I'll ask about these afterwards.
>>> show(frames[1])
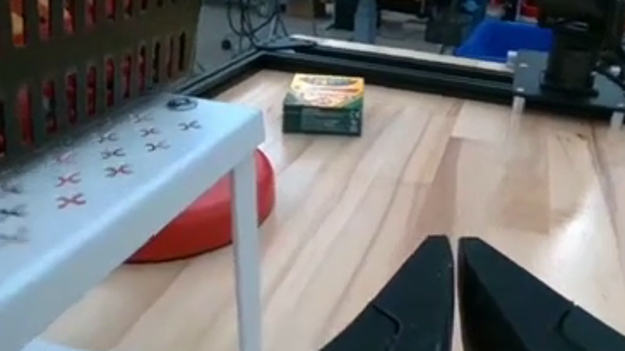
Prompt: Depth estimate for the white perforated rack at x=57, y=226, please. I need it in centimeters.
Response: About 12.3 cm.

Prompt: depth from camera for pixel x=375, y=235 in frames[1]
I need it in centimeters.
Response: About 36.8 cm.

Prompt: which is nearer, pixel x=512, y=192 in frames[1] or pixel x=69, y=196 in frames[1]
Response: Pixel x=69, y=196 in frames[1].

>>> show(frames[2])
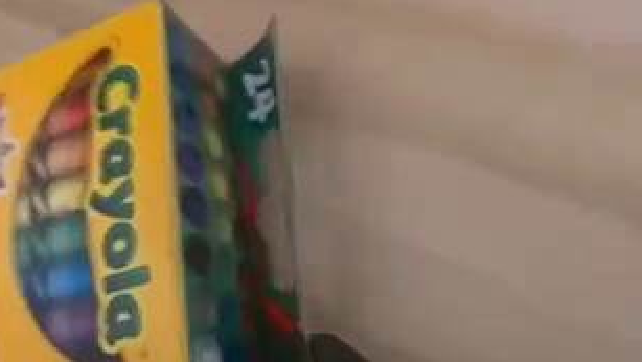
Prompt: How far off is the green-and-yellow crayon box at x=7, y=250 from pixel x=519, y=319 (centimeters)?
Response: About 8.9 cm.

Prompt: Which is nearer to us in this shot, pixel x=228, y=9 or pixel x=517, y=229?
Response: Pixel x=517, y=229.

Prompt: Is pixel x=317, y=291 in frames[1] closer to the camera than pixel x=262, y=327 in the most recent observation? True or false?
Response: False.

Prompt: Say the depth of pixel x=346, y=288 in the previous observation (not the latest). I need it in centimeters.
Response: About 32.0 cm.

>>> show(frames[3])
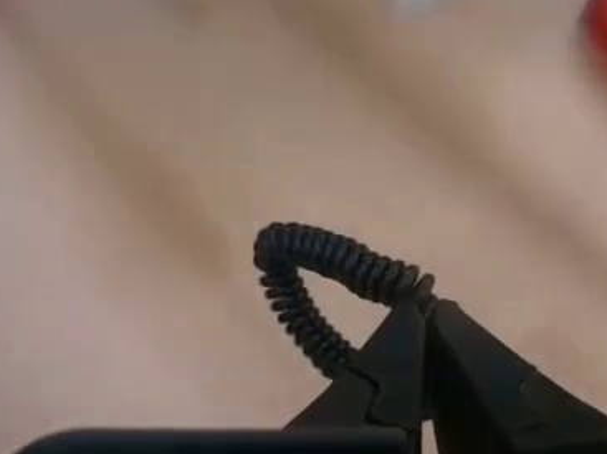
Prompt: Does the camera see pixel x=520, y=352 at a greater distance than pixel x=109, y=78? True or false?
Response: False.

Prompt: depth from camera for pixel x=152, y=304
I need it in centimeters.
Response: About 22.3 cm.

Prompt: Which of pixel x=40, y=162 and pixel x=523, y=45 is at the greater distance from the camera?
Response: Pixel x=523, y=45.

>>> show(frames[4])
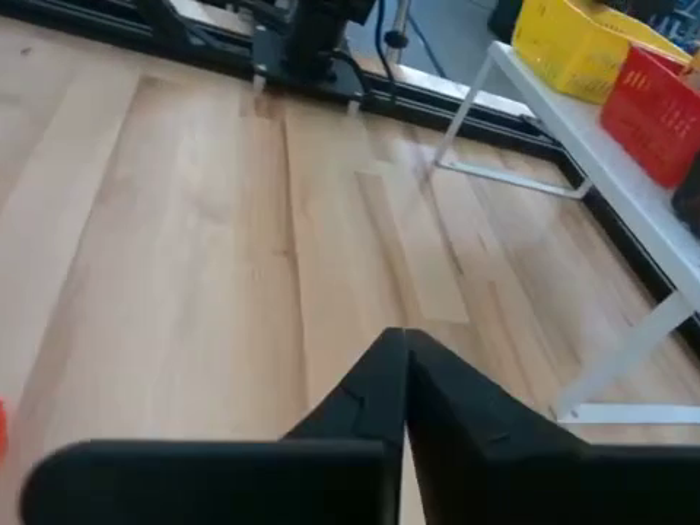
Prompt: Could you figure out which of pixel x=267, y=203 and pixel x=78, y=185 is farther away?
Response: Pixel x=267, y=203.

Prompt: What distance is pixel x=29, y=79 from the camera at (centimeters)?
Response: About 38.9 cm.

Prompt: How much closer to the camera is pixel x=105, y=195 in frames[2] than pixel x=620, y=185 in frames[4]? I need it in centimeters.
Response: 18.2 cm.

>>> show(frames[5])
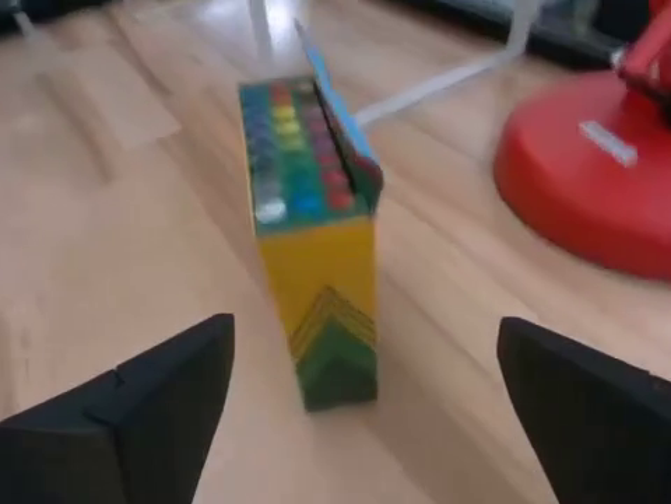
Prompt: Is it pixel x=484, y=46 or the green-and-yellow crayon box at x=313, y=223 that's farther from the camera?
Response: Pixel x=484, y=46.

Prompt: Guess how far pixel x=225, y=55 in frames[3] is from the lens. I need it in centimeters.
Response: About 29.5 cm.

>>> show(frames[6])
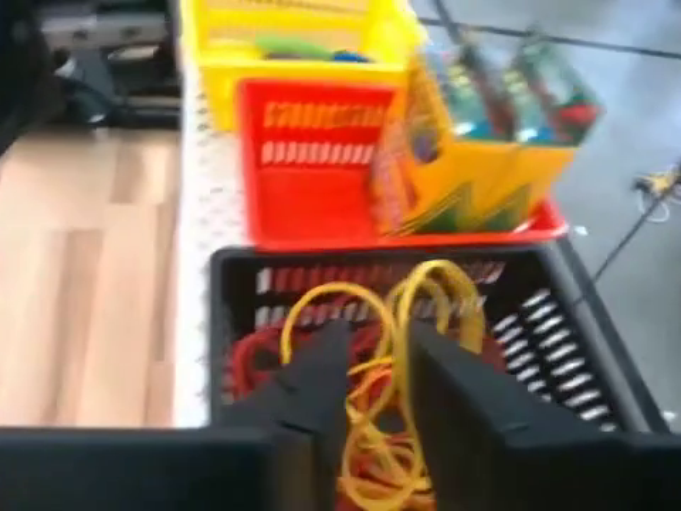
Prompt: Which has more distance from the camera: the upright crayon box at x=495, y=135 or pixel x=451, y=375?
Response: The upright crayon box at x=495, y=135.

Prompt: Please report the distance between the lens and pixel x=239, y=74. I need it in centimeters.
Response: About 25.5 cm.

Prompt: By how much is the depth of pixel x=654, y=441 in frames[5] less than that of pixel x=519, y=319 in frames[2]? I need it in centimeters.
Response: 5.3 cm.

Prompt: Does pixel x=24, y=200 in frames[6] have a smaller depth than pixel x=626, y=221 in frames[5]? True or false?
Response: False.

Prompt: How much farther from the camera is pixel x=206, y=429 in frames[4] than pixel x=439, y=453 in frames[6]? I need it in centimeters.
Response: 15.4 cm.

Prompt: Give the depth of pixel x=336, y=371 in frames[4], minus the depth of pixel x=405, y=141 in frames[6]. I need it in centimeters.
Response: 6.5 cm.

